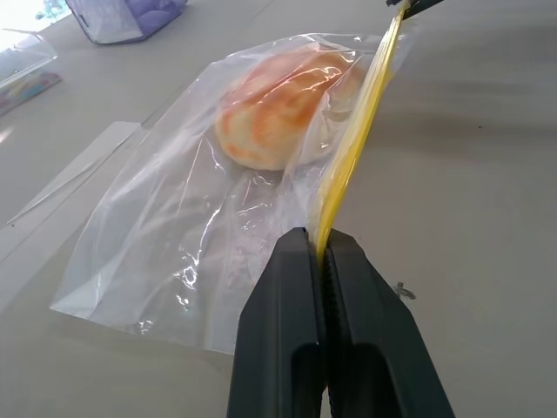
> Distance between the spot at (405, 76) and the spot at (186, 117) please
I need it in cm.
Estimated: 14.6 cm.
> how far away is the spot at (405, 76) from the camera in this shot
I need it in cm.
Its depth is about 20.8 cm.
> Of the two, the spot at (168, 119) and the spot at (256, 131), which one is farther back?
The spot at (168, 119), it's more distant.
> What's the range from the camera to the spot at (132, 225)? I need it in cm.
The spot at (132, 225) sits about 17.3 cm away.
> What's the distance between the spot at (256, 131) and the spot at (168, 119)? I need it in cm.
10.2 cm
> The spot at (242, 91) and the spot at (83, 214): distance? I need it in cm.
Looks like 11.3 cm.
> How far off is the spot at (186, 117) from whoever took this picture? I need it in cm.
23.8 cm from the camera.
